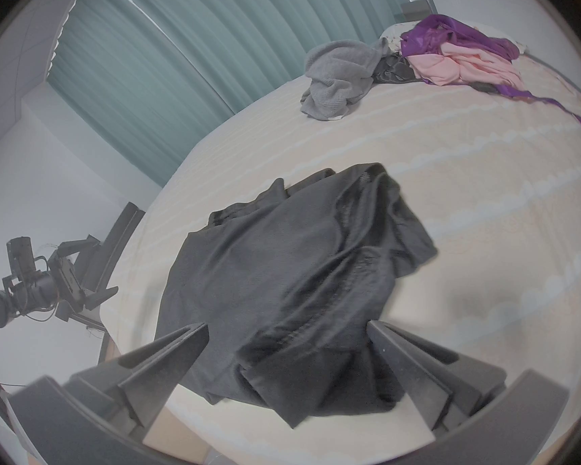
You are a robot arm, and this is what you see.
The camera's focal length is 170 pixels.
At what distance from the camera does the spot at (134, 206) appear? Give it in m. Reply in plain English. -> The z-distance from the camera to the spot at (134, 206) is 1.756 meters.
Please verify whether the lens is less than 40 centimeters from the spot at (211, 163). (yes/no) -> No
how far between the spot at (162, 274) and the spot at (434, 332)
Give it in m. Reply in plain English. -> A string stretched from the spot at (162, 274) to the spot at (434, 332) would measure 0.406 meters.
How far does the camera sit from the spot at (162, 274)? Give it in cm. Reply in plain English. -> The spot at (162, 274) sits 29.3 centimeters from the camera.
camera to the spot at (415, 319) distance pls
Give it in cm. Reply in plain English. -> Measured from the camera, the spot at (415, 319) is 8.8 centimeters away.
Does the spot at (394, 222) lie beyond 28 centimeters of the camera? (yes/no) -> No
